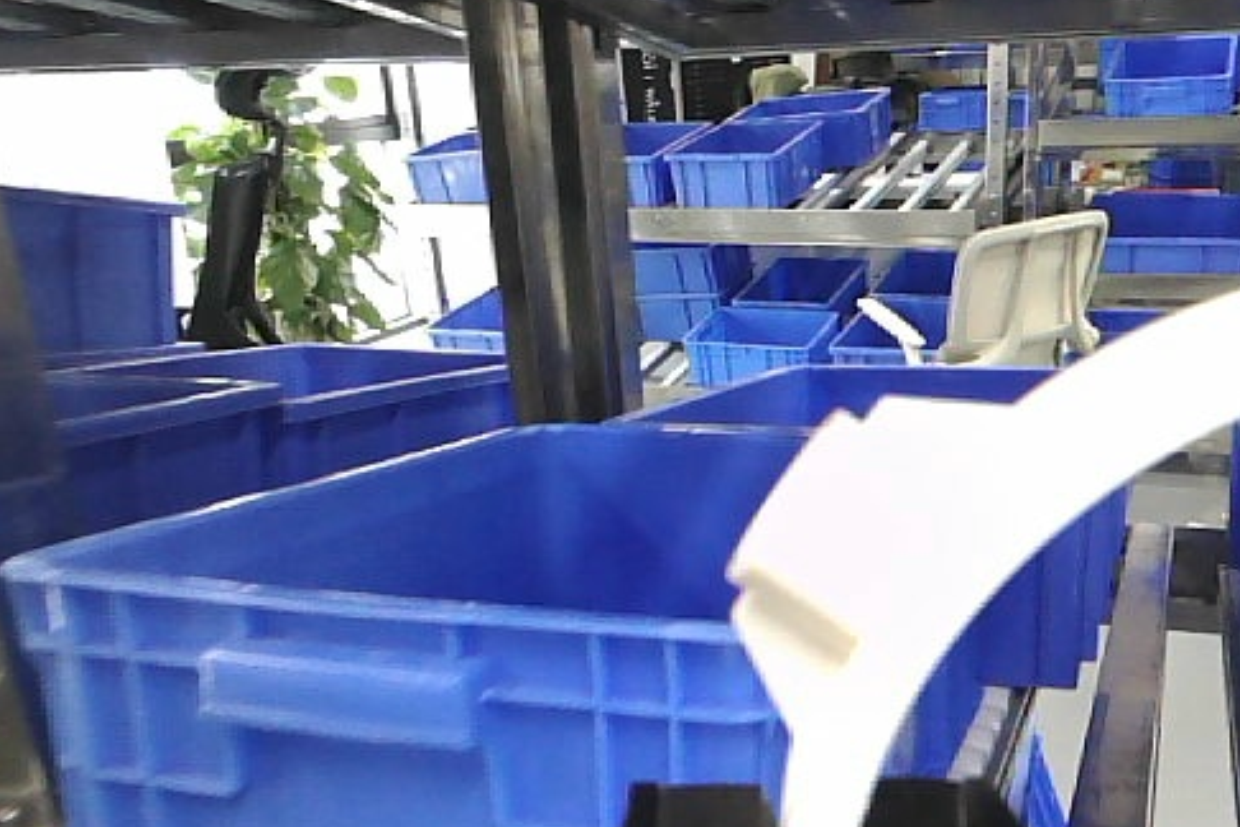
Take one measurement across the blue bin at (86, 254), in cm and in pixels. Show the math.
True span ≈ 14.3 cm
Endpoints: (83, 349), (89, 196)
Span in pixels = √((89 - 83)² + (349 - 196)²) = 153 px
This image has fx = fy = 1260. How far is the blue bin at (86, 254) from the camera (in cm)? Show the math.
Distance = focal length × true span / span in pixels = 1260 × 14.3 / 153 = 117.8 cm
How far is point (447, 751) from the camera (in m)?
0.42
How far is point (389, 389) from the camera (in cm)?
100.4
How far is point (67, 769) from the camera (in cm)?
46.6
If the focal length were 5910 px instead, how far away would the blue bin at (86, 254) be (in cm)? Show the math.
Distance = focal length × true span / span in pixels = 5910 × 14.3 / 153 = 552.4 cm
